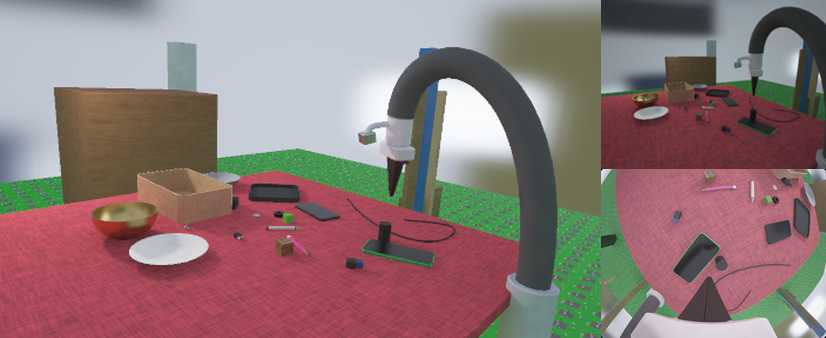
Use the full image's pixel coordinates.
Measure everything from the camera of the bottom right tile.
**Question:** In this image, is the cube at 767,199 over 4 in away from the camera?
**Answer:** yep

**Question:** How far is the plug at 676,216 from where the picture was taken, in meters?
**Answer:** 0.209 m

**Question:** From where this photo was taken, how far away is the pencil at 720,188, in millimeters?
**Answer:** 206 mm

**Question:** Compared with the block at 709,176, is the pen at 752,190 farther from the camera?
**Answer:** yep

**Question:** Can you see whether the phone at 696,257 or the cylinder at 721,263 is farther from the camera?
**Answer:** the phone

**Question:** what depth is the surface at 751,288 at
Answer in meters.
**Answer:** 0.301 m

